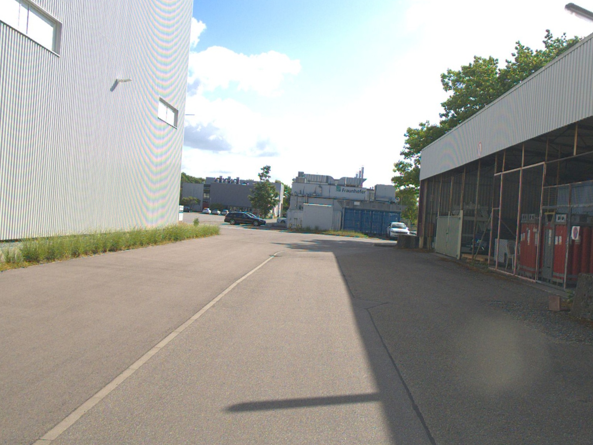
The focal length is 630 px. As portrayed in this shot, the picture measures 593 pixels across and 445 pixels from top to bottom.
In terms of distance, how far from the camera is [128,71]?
26.9 metres

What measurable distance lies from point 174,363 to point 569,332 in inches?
233

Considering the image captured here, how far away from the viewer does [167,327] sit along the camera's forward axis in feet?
28.2

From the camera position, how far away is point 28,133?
18454mm

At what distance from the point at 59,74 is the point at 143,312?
13.3 metres

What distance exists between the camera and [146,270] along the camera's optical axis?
49.4ft

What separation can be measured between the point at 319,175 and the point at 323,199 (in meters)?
2.82

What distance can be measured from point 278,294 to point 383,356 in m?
5.49

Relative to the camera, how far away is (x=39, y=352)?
653cm

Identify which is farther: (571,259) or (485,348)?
(571,259)

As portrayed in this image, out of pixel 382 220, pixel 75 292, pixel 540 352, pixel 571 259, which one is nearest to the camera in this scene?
pixel 540 352

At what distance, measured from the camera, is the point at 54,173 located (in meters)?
20.4

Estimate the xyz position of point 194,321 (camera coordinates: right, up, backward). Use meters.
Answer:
(-1.47, -1.37, -9.21)

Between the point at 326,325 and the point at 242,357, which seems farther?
the point at 326,325

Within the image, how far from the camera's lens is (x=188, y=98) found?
37947mm

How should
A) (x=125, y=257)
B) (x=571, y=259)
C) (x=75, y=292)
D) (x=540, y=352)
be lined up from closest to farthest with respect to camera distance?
1. (x=540, y=352)
2. (x=75, y=292)
3. (x=571, y=259)
4. (x=125, y=257)

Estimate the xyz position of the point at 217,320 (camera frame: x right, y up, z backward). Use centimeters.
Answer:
(-116, -137, -935)

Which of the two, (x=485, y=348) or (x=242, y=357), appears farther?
(x=485, y=348)

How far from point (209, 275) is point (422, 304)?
570 centimetres

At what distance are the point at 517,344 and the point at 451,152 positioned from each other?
21.2 metres

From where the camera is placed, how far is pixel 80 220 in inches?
896

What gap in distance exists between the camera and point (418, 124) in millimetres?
48865

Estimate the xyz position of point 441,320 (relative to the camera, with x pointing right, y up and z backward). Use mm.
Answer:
(2339, -1500, -10016)
